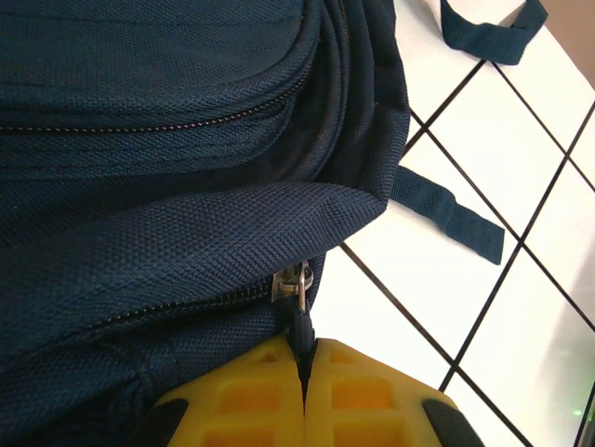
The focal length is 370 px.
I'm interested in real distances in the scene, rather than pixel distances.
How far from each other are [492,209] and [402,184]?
0.074m

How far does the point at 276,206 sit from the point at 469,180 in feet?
0.649

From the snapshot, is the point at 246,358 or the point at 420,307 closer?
the point at 246,358

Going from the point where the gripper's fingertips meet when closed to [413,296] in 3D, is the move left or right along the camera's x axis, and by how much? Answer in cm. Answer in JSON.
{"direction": "right", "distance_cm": 6.2}

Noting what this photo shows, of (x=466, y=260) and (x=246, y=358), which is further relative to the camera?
(x=466, y=260)

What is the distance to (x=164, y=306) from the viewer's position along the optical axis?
0.255 ft

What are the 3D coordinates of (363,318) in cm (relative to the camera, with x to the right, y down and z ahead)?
(3.3, 4.6, 18.3)

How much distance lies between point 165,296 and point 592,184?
34.4cm

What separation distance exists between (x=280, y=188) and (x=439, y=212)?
0.161 m

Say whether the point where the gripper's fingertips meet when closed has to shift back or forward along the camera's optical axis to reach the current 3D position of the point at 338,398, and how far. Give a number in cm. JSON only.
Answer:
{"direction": "back", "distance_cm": 2.2}

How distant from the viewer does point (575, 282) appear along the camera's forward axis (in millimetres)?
253

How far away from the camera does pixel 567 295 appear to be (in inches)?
9.78

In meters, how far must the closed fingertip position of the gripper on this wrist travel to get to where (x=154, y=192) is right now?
0.060

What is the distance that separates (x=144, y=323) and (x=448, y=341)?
175mm

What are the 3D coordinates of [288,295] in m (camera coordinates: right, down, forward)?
(-0.002, 0.018, 0.094)

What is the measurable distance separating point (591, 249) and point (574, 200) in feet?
0.123

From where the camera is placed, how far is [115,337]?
0.237 ft

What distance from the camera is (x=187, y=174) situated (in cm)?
10.8

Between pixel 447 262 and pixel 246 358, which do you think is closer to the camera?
pixel 246 358

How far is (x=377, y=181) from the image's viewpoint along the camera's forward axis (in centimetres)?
10.4

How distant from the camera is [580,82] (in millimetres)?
320

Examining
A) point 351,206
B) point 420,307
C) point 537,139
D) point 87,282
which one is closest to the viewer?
point 87,282

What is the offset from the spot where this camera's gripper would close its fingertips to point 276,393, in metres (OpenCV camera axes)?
(-0.005, -0.003, -0.026)

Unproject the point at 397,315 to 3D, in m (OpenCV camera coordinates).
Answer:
(0.053, 0.046, 0.191)

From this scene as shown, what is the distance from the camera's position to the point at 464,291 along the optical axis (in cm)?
21.2

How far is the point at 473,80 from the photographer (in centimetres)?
26.1

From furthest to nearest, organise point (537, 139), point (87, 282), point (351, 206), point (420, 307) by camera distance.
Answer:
point (537, 139), point (420, 307), point (351, 206), point (87, 282)
